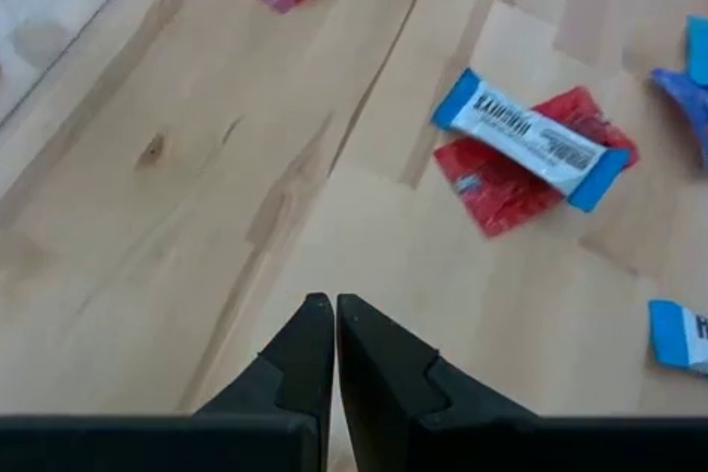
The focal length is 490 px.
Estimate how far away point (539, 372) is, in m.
0.222
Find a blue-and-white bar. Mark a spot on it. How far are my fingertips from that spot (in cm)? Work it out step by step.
Where the fingertips would meet: pixel (335, 314), depth ≈ 11.0 cm
Blue-and-white bar: pixel (530, 134), depth ≈ 24.6 cm
Ahead = object depth − fingertip depth = 24.6 − 11.0 = 13.6 cm
Right of the fingertips ≈ 11.2 cm
Down from the fingertips ≈ -6.8 cm
Distance = √(ahead² + right² + down²) = √(13.6² + 11.2² + (-6.8)²) = 18.9 cm
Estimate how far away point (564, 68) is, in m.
0.293
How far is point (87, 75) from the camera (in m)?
0.254
